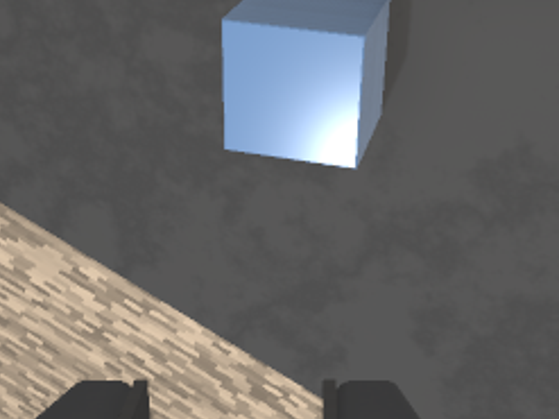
The block at x=304, y=71 is how far from the camera, in cm?

33cm

Guess how far the point at x=114, y=198 is from the lens. Answer in cm.

47cm

quick q: the point at x=465, y=286 farther from cam than the point at x=408, y=16? True or false?

true

Find the depth of the point at x=453, y=50. Answer in cm.

37cm

What's the camera's distance to the point at x=21, y=204, in cm?

49cm

What's the range from the camera to the point at x=80, y=327, in cm?

175cm

